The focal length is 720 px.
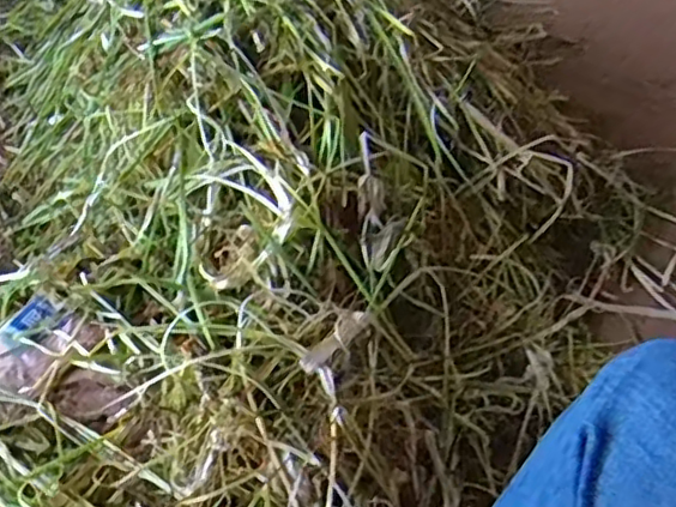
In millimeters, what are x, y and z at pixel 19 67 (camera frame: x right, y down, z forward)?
(-548, -321, 1213)

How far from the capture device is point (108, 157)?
0.900 metres

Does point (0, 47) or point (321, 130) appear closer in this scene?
point (321, 130)

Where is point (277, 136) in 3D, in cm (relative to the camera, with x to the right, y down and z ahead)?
(-7.2, -14.0, 86.1)

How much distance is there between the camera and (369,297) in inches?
32.39

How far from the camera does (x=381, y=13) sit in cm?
93.4

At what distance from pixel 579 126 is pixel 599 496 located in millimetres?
930

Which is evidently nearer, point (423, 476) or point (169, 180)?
point (423, 476)

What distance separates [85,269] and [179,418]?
0.811 ft

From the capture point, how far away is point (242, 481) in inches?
25.55

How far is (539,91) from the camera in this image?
1.307 m

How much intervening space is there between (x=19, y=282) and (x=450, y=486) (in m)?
0.563

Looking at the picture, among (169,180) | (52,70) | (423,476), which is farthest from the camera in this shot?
(52,70)

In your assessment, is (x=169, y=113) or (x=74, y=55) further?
(x=74, y=55)

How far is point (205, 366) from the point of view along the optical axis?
72.1 cm

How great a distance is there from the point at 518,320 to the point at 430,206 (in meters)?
0.181

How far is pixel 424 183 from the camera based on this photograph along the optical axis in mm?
925

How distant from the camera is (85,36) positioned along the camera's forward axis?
3.388 feet

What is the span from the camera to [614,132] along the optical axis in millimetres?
1289

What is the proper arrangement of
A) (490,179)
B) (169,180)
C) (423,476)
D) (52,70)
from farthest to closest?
1. (52,70)
2. (490,179)
3. (169,180)
4. (423,476)

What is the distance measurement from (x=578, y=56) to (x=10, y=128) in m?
1.012

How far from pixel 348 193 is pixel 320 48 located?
19.6 cm

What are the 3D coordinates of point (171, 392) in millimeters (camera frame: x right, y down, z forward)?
(-166, 139, 713)
